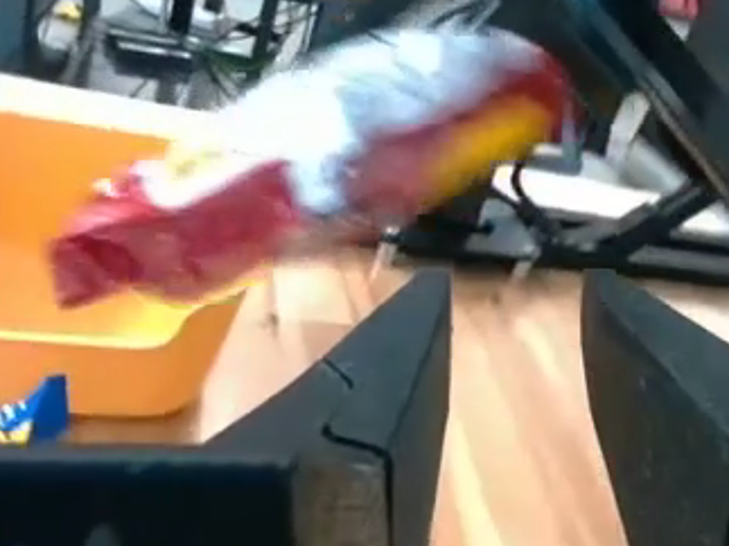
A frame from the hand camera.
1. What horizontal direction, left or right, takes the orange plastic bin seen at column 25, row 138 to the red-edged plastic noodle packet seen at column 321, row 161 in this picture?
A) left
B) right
B
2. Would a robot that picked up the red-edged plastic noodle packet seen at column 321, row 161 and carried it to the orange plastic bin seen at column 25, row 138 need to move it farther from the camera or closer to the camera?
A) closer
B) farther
B
